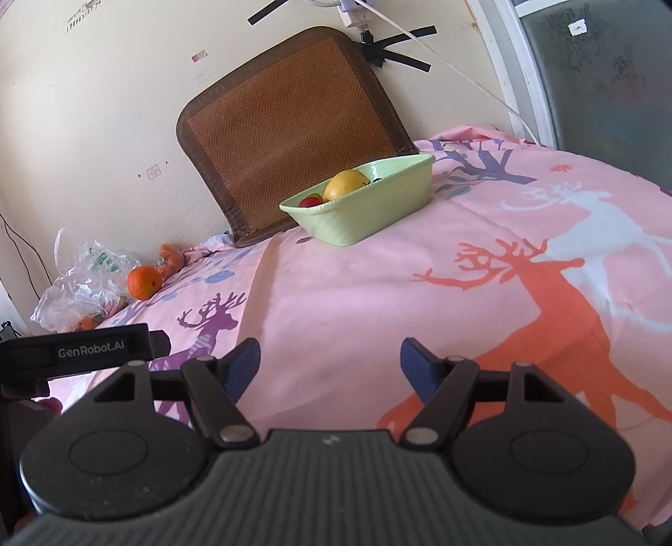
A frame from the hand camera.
<question>Which lies at a shorter distance from the camera: the spot at pixel (247, 151) or the basket at (370, 210)?</question>
<answer>The basket at (370, 210)</answer>
<question>Which lies at a shorter distance from the camera: the spot at pixel (548, 247) or the spot at pixel (560, 326)?</question>
<answer>The spot at pixel (560, 326)</answer>
<question>Which lies at a shorter distance from the camera: the spot at pixel (327, 376) or the spot at pixel (376, 404)?</question>
<answer>The spot at pixel (376, 404)</answer>
<question>Which lies at a shorter distance from the camera: the spot at pixel (222, 32) or the spot at pixel (539, 301)?</question>
<answer>The spot at pixel (539, 301)</answer>
